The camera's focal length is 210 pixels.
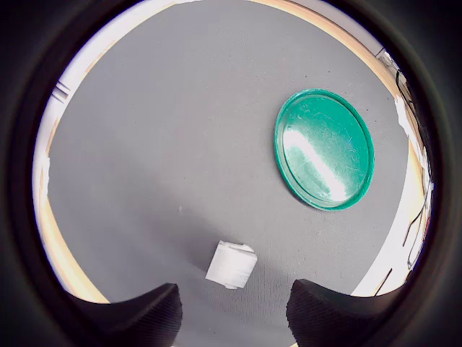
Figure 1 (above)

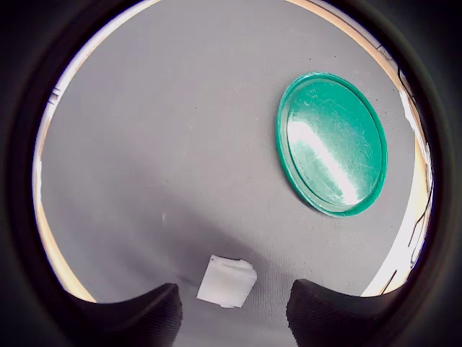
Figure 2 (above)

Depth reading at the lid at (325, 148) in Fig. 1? 12.1 centimetres
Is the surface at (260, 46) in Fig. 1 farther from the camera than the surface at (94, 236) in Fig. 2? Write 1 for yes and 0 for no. 1
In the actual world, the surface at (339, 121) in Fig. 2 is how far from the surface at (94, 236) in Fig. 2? 17.1 centimetres
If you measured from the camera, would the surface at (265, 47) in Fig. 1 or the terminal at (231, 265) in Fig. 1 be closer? The terminal at (231, 265) in Fig. 1
